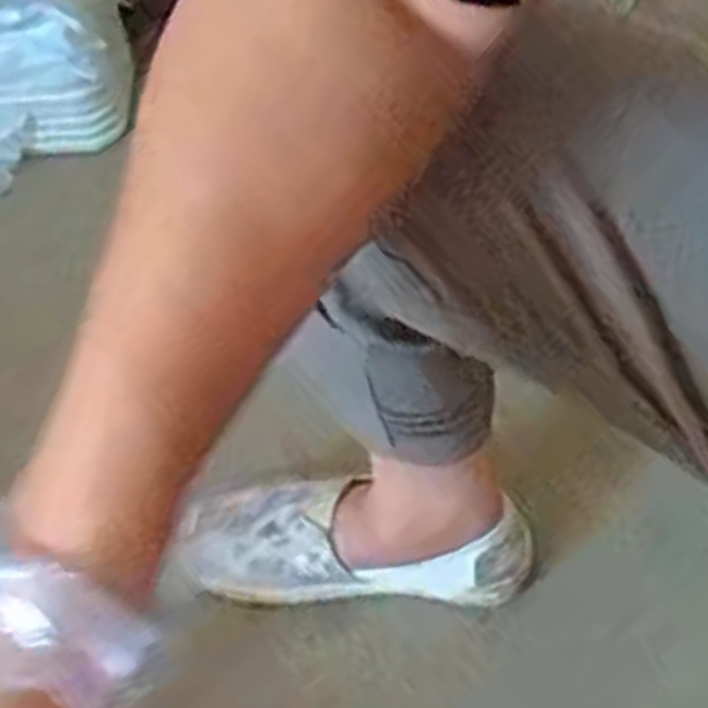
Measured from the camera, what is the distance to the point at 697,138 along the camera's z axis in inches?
15.96

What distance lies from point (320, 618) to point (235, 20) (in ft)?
1.694

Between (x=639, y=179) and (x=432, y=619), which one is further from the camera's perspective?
(x=432, y=619)

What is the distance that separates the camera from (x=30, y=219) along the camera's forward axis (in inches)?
40.69

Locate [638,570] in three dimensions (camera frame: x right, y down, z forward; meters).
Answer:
(0.212, 0.162, 0.768)

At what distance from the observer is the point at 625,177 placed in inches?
16.01

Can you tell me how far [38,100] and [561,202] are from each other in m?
0.636

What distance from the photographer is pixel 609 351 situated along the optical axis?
1.428ft

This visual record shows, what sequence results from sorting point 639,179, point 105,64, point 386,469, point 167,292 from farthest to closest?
point 105,64 → point 386,469 → point 639,179 → point 167,292

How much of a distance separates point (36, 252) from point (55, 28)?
0.281 meters

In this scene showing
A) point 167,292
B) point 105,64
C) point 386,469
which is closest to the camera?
point 167,292

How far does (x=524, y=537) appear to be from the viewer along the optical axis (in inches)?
27.60

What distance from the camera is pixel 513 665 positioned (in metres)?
0.746

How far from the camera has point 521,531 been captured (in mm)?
699

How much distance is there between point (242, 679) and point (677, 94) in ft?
1.618

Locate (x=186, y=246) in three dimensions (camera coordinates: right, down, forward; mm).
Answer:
(-48, -30, 308)

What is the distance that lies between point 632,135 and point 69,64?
2.027 feet

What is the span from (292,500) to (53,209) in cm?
46.1

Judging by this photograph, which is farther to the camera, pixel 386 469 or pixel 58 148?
pixel 58 148

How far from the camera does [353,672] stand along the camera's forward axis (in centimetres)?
73.8

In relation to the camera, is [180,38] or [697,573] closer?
[180,38]

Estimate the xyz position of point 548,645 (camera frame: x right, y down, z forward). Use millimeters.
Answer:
(143, 213, 752)

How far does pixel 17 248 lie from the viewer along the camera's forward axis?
1.055 m
